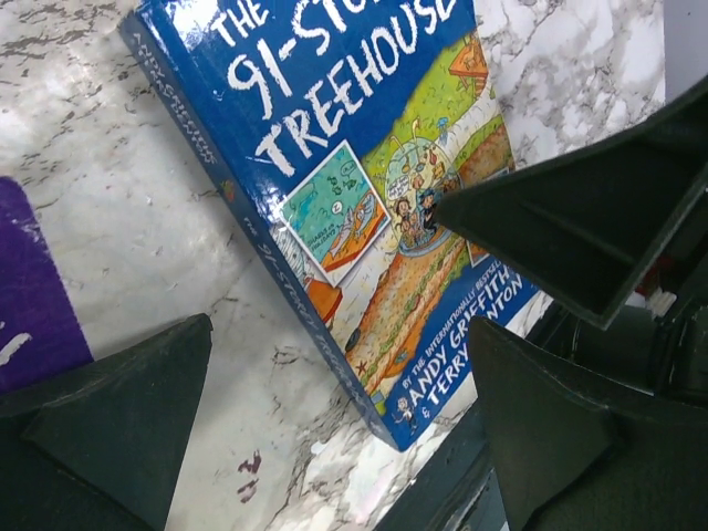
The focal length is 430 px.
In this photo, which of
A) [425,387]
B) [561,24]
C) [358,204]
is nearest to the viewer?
[358,204]

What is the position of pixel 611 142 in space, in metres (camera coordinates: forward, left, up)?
(0.140, -0.083, 0.042)

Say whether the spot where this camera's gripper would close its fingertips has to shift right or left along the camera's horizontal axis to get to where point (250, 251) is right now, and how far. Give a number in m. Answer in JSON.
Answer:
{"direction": "left", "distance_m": 0.034}

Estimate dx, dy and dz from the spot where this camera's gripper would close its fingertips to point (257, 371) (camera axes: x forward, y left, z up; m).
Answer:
(0.023, 0.033, -0.021)

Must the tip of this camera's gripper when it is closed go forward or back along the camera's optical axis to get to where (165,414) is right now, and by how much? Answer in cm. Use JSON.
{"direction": "back", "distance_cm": 3.6}

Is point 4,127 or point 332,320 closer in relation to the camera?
point 4,127

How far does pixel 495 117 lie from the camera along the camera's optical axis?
203mm

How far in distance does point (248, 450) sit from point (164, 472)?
6.5cm

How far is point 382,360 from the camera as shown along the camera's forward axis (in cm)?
18.2

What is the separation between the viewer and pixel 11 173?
0.11 metres

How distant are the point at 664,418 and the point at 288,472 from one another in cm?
16.3

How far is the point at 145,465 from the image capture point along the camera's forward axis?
0.337ft

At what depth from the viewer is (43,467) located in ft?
0.23

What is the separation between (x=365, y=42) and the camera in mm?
152

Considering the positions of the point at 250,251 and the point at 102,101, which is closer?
the point at 102,101

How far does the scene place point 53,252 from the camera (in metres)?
0.12

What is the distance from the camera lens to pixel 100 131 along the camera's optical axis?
126mm

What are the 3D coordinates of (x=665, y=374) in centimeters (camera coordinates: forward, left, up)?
(29.3, -21.0, -7.1)

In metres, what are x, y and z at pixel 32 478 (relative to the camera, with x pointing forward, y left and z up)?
(0.067, 0.051, -0.033)

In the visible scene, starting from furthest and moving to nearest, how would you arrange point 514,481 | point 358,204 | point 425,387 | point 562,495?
point 425,387, point 358,204, point 514,481, point 562,495

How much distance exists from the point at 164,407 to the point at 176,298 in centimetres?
4.5

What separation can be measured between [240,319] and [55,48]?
10.0cm

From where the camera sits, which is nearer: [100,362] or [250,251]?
[100,362]

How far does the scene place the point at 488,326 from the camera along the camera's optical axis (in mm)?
129

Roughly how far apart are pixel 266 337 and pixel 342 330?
0.03 metres

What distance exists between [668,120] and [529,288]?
133 millimetres

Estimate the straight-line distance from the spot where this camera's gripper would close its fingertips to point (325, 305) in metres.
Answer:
0.01
